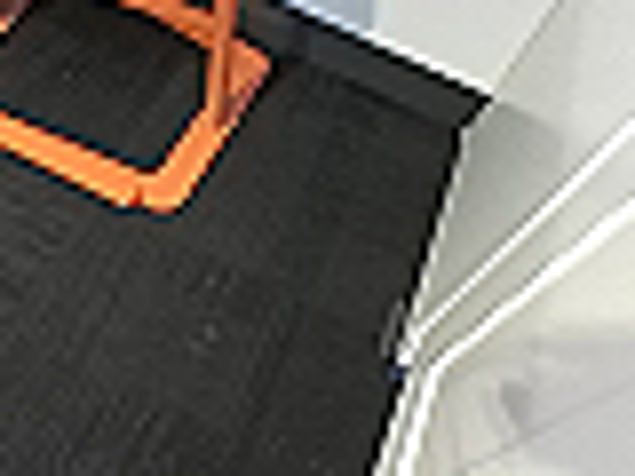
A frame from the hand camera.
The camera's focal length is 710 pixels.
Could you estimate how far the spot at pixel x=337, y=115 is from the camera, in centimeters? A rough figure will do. 135 cm.
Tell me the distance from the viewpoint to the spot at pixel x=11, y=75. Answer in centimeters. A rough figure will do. 117 cm.
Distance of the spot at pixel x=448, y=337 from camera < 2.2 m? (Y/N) Y.
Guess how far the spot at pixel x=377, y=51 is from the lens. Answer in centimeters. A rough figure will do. 134 cm.
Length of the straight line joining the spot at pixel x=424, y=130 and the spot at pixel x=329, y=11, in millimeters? 291 mm.
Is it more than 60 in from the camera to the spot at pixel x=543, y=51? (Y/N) N.
